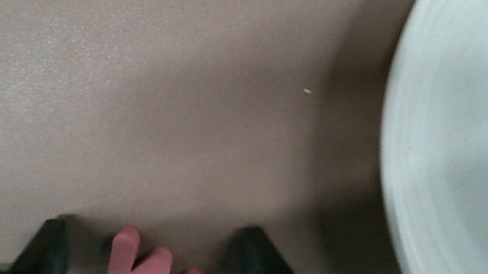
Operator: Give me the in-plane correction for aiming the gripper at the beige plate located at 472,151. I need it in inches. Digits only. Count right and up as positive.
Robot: (4.0, 1.7)
